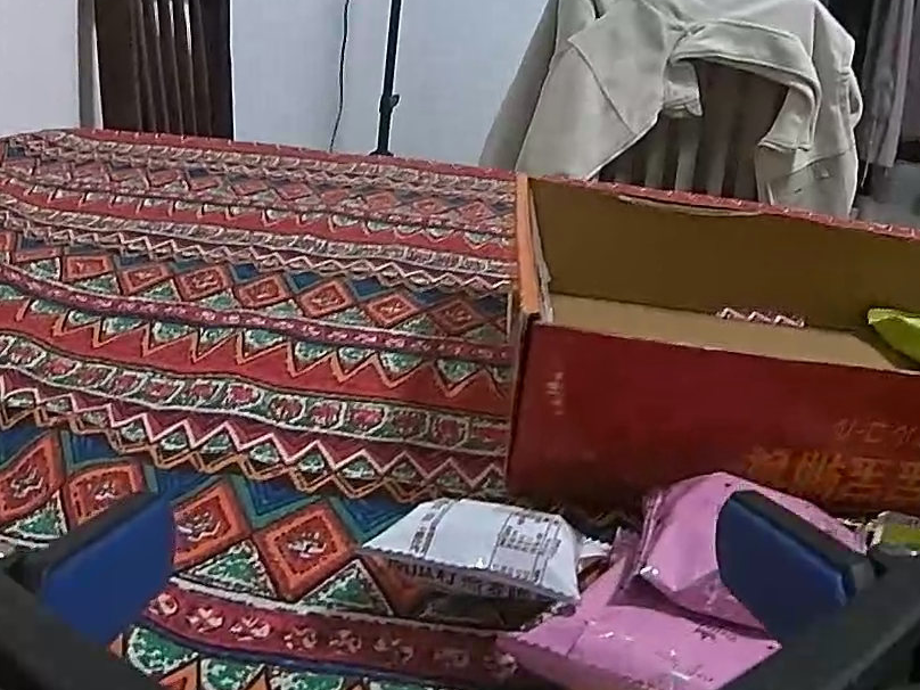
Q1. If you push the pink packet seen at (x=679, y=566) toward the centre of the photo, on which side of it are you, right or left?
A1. right

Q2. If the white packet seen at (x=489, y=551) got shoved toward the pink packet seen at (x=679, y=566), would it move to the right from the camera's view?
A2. yes

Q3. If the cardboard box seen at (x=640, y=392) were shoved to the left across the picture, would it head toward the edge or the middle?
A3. the middle

